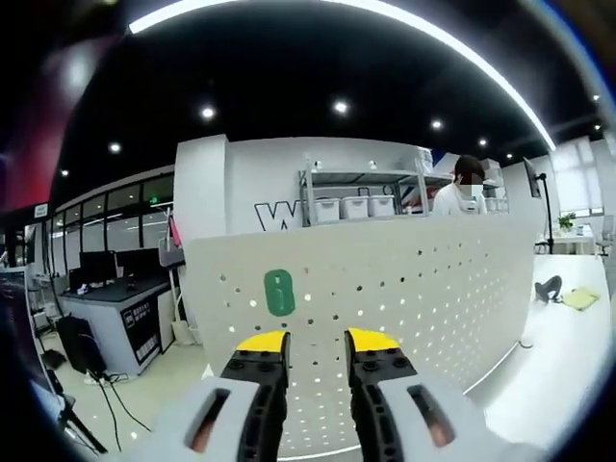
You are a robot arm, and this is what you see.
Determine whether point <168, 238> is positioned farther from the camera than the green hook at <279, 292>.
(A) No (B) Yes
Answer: (B) Yes
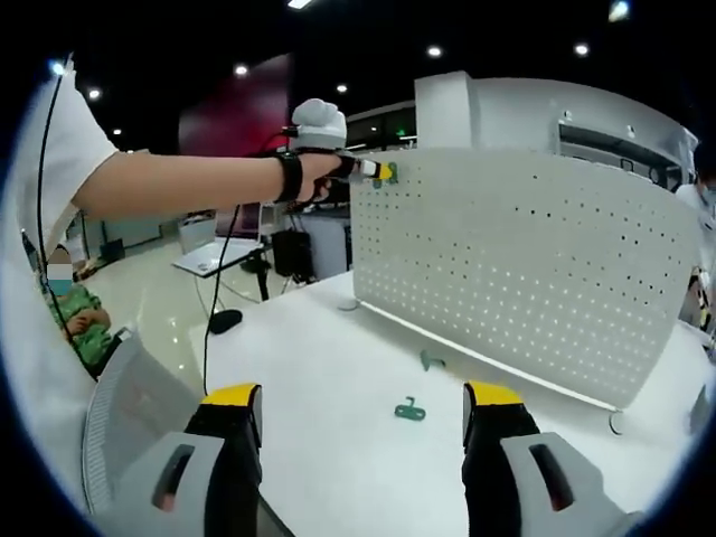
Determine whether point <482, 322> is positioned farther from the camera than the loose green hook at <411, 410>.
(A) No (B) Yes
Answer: (B) Yes
